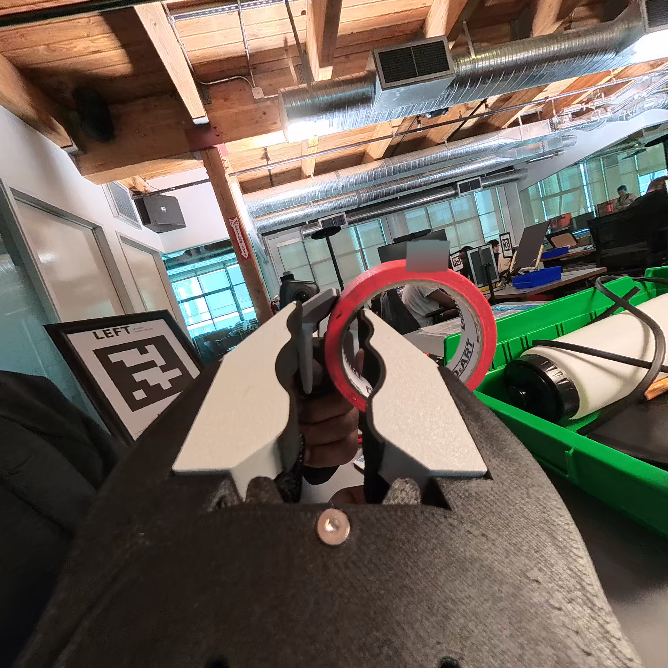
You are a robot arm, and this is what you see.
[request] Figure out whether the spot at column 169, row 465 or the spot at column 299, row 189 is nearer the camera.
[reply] The spot at column 169, row 465.
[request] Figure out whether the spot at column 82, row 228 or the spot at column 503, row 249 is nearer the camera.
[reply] The spot at column 82, row 228.
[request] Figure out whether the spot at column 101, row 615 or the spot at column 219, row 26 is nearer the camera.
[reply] The spot at column 101, row 615.
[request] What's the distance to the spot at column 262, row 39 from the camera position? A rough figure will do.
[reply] 2.5 meters.
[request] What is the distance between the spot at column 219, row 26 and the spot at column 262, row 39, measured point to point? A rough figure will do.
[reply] 0.4 meters.
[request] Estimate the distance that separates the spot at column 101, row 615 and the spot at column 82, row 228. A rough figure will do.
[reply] 3.7 meters.
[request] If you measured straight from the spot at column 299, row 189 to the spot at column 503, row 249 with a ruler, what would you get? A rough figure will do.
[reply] 3.1 meters.
